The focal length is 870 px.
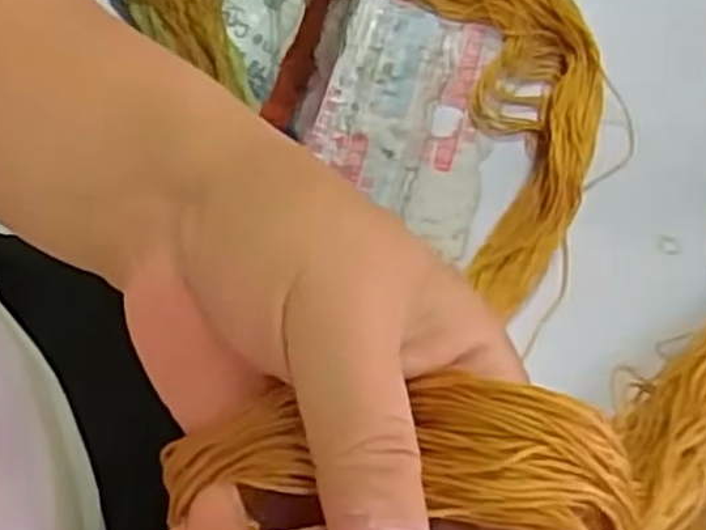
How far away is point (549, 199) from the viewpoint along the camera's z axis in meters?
0.397

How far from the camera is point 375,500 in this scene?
0.173m

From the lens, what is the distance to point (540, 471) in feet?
0.608

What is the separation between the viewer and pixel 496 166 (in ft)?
1.379

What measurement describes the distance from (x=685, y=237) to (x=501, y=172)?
85mm

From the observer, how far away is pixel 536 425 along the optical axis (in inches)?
7.40

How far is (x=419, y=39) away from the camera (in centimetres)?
42.9

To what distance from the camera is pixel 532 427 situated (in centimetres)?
18.8

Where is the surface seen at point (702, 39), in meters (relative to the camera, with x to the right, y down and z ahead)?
(0.172, -0.113, 0.448)

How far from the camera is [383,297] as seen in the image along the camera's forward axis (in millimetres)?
184

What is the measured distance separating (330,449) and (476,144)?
0.270 meters

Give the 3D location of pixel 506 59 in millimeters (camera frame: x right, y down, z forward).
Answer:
(74, -102, 433)

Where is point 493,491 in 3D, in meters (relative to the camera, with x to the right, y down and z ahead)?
(0.027, 0.044, 0.186)

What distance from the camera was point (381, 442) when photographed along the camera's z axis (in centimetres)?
17.6

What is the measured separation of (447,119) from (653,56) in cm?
11.1
